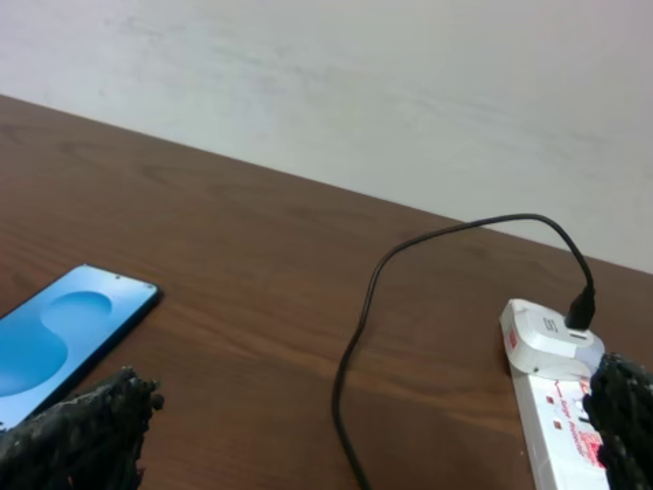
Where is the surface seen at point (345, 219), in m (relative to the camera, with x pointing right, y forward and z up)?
(0.025, 0.553, 0.031)

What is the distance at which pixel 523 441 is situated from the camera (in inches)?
11.93

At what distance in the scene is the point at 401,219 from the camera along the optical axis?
57.9 cm

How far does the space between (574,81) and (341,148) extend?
0.972ft

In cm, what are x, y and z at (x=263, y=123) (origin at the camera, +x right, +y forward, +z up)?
(-8.4, 60.8, 16.4)

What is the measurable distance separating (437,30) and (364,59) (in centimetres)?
9.2

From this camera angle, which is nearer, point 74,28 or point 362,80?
point 362,80

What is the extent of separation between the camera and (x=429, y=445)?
28.9cm

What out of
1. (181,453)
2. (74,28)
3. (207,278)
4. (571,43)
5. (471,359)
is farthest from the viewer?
(74,28)

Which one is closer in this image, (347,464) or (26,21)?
(347,464)

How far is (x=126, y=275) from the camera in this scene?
39.5 cm

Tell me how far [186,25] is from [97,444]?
60.0 centimetres

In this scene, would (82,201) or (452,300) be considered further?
(82,201)

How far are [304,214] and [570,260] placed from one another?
13.84 inches

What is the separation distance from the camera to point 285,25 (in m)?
0.55

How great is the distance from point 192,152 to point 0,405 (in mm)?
449

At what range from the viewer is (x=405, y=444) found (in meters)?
0.29

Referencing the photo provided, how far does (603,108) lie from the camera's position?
20.01 inches

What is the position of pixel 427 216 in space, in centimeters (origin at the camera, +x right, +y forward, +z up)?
(14.0, 60.2, 3.9)

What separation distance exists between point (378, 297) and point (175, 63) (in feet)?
1.38

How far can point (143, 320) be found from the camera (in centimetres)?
35.0

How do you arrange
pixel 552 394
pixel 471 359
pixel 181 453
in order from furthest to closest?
pixel 471 359 → pixel 552 394 → pixel 181 453

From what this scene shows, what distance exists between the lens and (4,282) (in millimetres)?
363
